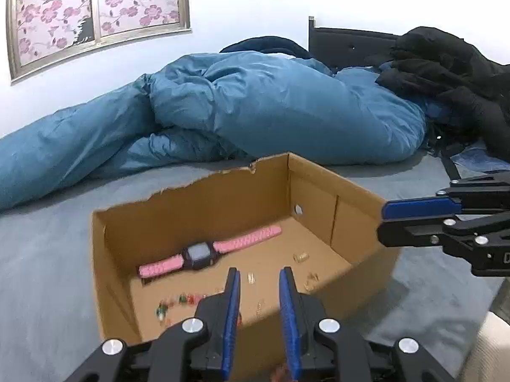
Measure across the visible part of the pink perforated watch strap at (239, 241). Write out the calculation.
Physical span ≈ 10.7 cm
Edges: (215, 249), (281, 229)
Apparent span = sqrt((281 - 215)^2 + (249 - 229)^2) = 69 px
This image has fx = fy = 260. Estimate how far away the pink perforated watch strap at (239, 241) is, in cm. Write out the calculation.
Depth = focal length * physical span / apparent span = 260 * 10.7 / 69 = 40.3 cm
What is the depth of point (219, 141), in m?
0.636
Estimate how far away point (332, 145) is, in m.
0.540
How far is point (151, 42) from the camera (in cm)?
144.1
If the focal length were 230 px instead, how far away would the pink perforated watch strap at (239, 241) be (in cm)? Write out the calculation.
Depth = focal length * physical span / apparent span = 230 * 10.7 / 69 = 35.7 cm
